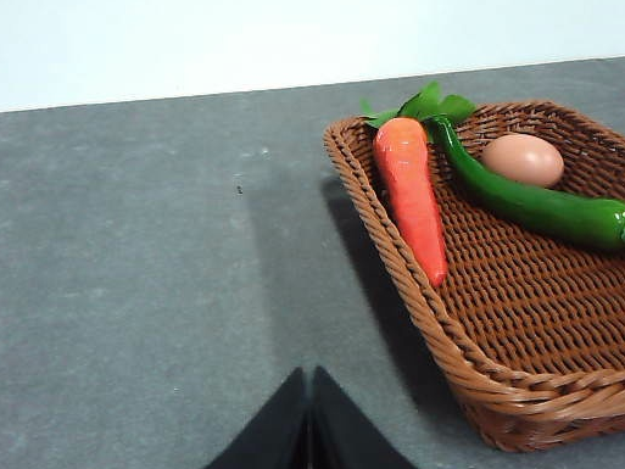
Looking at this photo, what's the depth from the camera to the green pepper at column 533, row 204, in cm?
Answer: about 37.0 cm
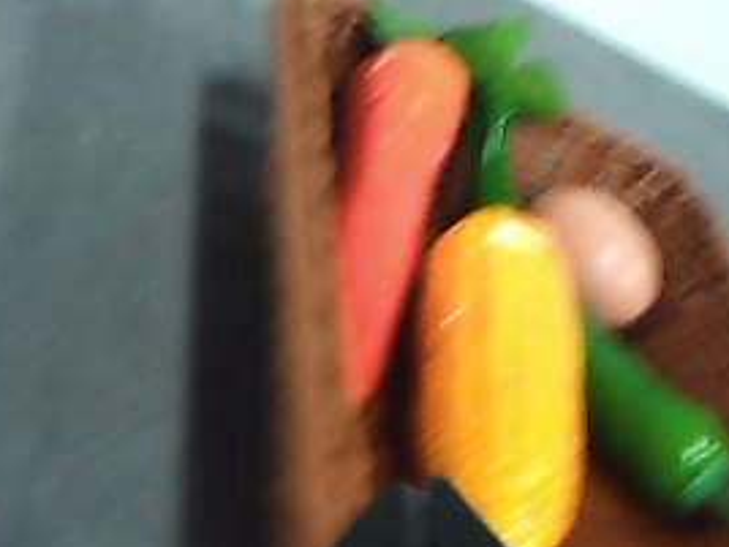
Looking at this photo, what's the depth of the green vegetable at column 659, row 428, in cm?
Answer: about 38.3 cm
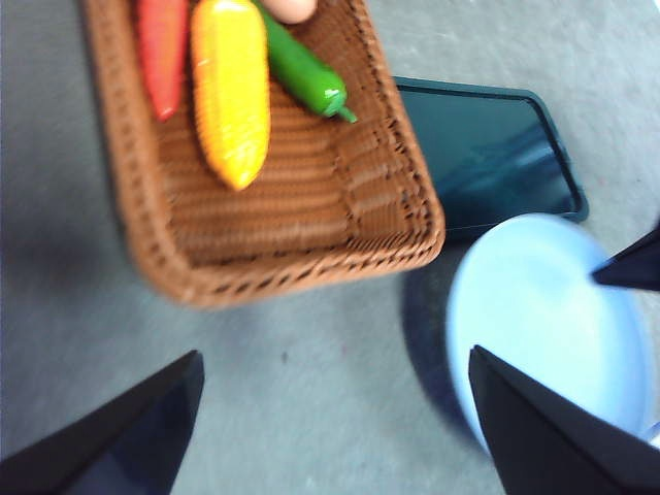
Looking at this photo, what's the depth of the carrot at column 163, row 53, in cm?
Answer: about 29.6 cm
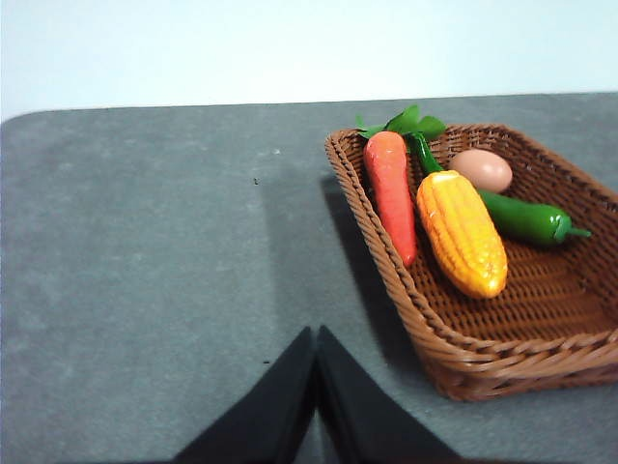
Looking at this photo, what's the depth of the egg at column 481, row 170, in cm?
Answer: about 40.6 cm
